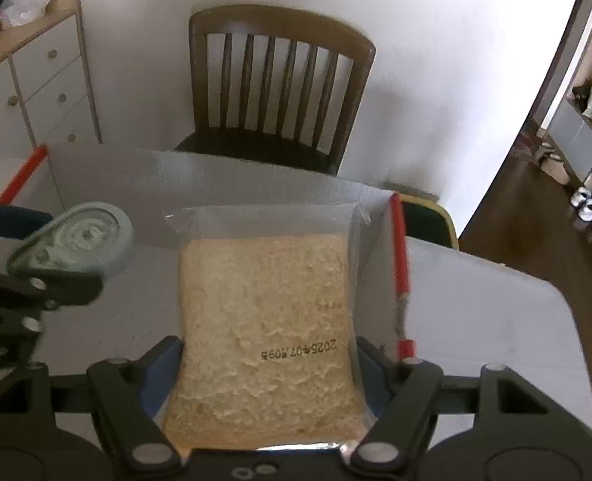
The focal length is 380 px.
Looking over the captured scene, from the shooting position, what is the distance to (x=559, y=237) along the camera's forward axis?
5.585 feet

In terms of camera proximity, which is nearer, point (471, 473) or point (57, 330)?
point (471, 473)

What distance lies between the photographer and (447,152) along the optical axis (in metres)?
1.072

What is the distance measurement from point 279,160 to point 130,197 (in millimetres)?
719

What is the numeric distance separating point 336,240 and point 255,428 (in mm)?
82

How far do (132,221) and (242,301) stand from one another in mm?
206

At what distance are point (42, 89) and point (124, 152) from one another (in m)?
0.760

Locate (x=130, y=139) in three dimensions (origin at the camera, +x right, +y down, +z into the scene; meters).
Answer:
(-0.533, -0.334, 1.136)

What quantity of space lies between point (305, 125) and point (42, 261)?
35.98 inches

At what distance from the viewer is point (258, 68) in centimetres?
92.2

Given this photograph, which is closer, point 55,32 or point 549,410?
point 549,410

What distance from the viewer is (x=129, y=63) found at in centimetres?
93.1

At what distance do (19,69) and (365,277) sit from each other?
85.3cm

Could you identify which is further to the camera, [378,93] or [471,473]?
[378,93]

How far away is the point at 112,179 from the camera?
0.271 meters

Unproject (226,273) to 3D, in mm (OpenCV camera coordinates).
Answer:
(-27, 13, 149)

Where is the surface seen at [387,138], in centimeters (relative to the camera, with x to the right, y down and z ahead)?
(26.8, -29.6, 106.4)

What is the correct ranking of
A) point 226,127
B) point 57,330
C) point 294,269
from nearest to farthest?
point 294,269
point 57,330
point 226,127

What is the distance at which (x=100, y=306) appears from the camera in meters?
0.277

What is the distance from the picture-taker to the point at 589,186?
6.080ft

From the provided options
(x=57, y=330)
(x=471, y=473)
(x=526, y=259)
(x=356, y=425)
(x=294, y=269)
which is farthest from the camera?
(x=526, y=259)

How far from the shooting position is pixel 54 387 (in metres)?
0.073

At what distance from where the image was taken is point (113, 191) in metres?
0.281
